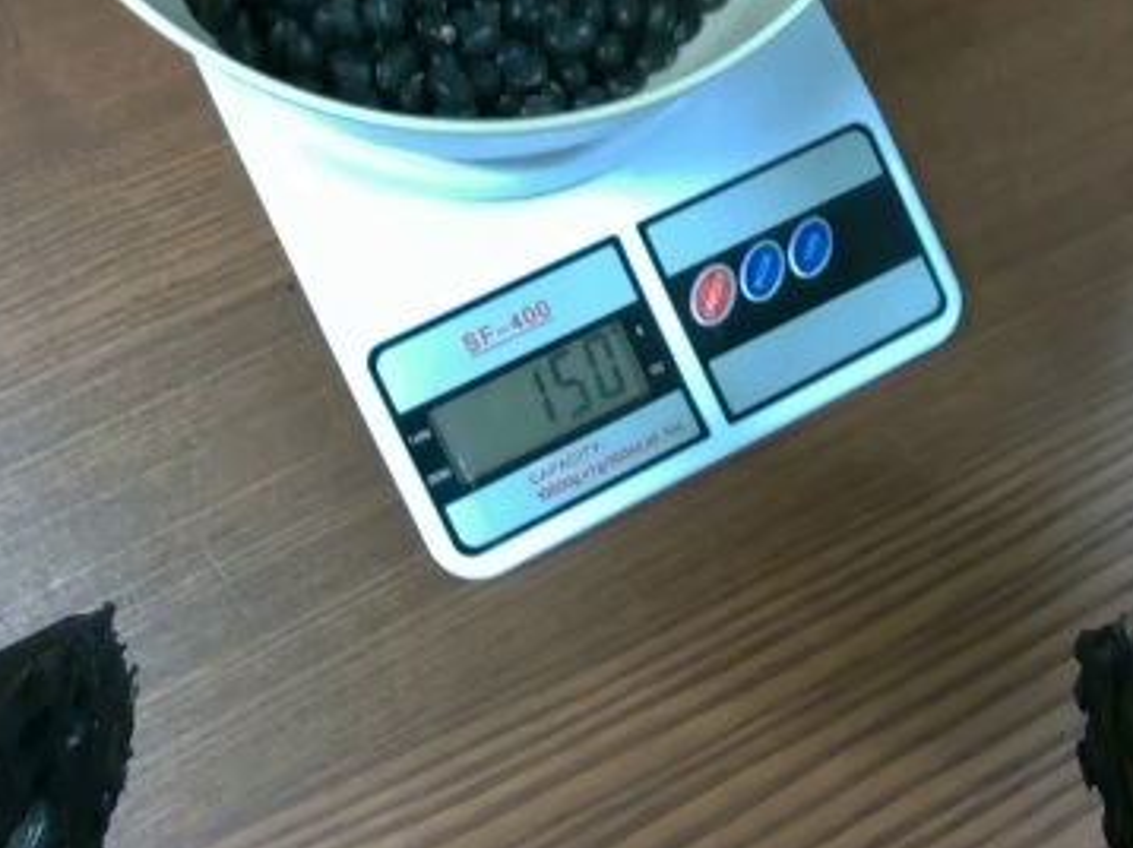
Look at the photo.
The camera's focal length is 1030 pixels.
Q: Give an estimate of the overall length of the display at 580,381. Round it.
A: 2 in
Q: teleop here, will the display at 580,381 fit between the pads at 1.9 in open? Write 1 for yes and 0 for no.
A: 1
Q: Depth reading at the display at 580,381? Round it.
A: 10 in
